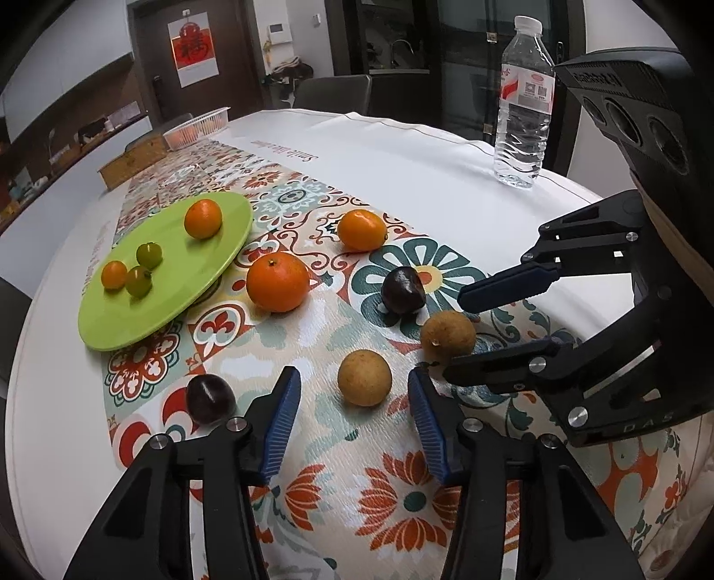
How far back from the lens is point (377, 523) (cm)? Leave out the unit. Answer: 9.2
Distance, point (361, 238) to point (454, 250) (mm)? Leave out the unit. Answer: 73
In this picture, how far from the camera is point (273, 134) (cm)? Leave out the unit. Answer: 51.8
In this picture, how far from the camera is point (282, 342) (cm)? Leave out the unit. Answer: 16.0
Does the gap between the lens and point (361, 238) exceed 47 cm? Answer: Nope.
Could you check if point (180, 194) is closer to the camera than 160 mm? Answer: Nope.
